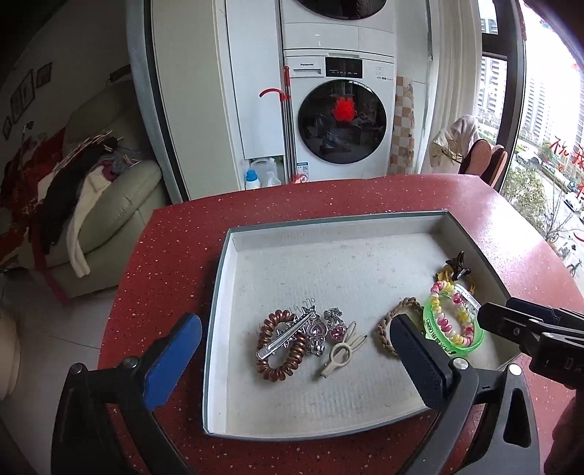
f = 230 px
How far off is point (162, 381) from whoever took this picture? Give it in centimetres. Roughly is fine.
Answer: 6 cm
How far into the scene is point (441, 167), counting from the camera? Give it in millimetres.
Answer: 867 mm
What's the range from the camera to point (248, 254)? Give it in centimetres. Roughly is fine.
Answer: 26 cm
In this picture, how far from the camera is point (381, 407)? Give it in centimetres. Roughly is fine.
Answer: 13 cm
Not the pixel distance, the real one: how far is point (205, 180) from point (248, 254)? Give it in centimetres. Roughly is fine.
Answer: 81 cm
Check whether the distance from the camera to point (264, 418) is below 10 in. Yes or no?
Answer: yes
